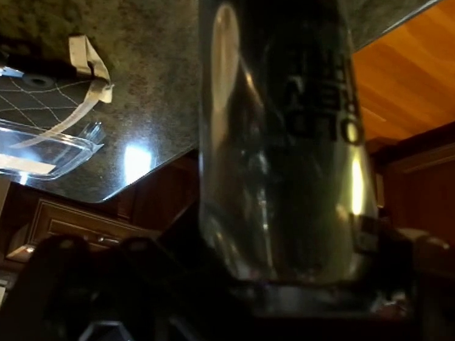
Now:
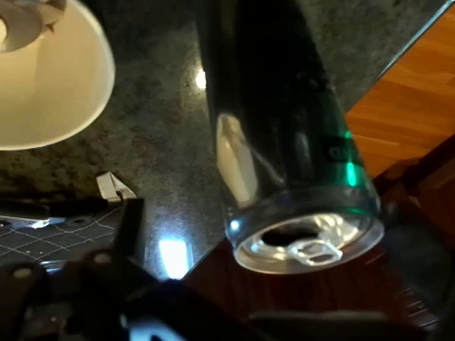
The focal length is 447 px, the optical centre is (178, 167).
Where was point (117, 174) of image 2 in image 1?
[93, 41]
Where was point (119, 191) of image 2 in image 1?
[91, 62]
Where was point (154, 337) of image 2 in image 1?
on the gripper
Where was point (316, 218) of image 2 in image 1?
moved
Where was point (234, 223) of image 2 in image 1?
moved
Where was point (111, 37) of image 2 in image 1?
out of view
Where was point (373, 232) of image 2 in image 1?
moved
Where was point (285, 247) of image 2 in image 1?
moved
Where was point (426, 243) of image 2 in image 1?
on the gripper
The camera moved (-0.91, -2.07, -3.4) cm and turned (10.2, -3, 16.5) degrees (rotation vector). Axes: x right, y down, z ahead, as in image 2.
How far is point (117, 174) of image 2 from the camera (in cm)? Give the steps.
Match in image 1: (93, 41)
Lens distortion: small
Without the rotation = (93, 41) rotated by (-10.2, 3, -16.5) degrees = (99, 148)
Disparity in y = 148 - 174 = -26 px
Pixels from centre = 148 - 167 = -19 px
Depth = (focal length · move down - pixels from centre · move ahead) / disparity = (447 · (-2.07) - (-19) · (-3.4)) / (-26) = (-925.29 - 64.6) / (-26) = -989.89 / (-26) = 38.1 cm
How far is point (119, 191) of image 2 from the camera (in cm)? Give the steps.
Match in image 1: (91, 62)
Lens distortion: small
Without the rotation = (91, 62) rotated by (-10.2, 3, -16.5) degrees = (102, 168)
Disparity in y = 168 - 191 = -23 px
Pixels from centre = 168 - 167 = 1 px
Depth = (focal length · move down - pixels from centre · move ahead) / disparity = (447 · (-2.07) - 1 · (-3.4)) / (-23) = (-925.29 - (-3.4)) / (-23) = -921.89 / (-23) = 40.1 cm
